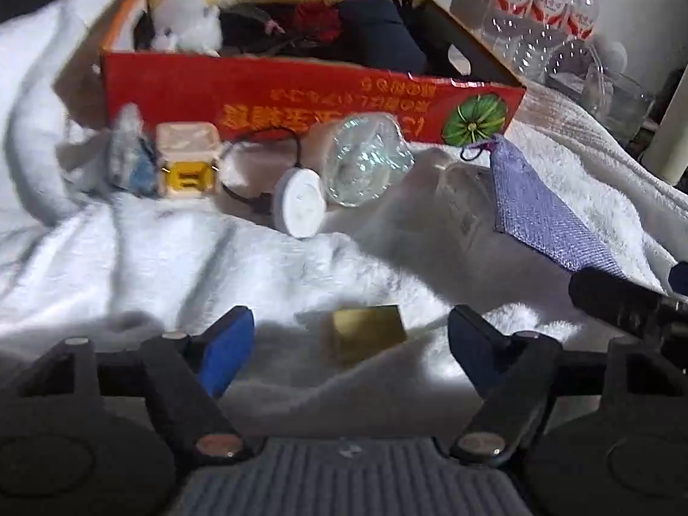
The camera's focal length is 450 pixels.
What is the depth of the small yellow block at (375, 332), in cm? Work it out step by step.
True size ≈ 3.1 cm
Edge pixels: (334, 338), (403, 328)
Size in pixels = sqrt((403 - 334)^2 + (338 - 328)^2) = 70 px
Depth = focal length * true size / size in pixels = 450 * 3.1 / 70 = 19.9 cm
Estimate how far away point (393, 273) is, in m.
0.222
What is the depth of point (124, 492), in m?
0.044
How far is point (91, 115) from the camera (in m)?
0.303
